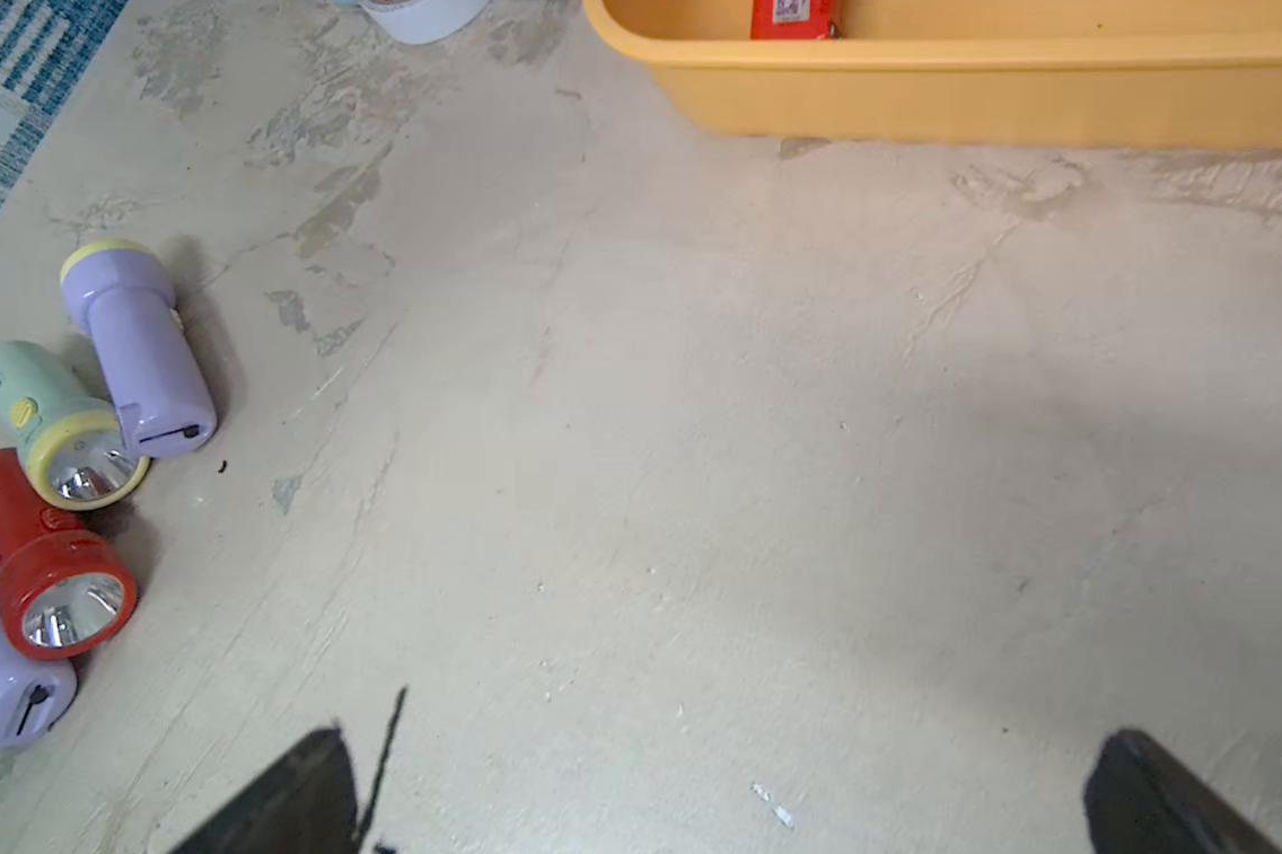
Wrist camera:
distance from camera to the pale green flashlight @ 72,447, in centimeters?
36 centimeters
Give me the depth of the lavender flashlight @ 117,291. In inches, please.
15 inches
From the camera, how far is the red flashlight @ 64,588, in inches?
13 inches
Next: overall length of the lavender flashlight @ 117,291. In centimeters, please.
12 centimeters
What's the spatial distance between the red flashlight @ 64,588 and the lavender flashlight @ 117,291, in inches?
5 inches
